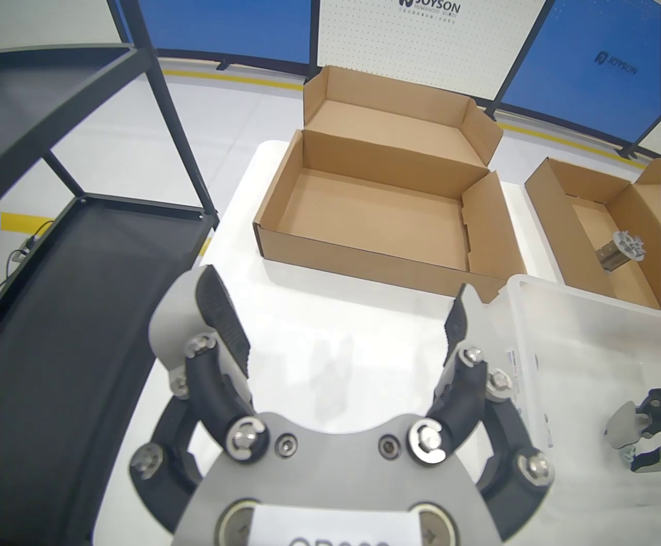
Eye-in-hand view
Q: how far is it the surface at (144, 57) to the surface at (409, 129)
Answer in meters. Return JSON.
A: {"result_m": 0.439}
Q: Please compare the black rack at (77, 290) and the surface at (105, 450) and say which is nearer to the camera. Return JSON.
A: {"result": "surface at (105, 450)"}
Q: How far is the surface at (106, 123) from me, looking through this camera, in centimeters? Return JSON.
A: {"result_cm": 137.7}
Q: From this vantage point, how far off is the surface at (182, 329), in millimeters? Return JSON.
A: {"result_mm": 85}
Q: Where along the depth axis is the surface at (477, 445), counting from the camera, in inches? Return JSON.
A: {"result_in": 9.6}
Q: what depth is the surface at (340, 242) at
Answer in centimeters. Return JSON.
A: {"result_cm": 35.8}
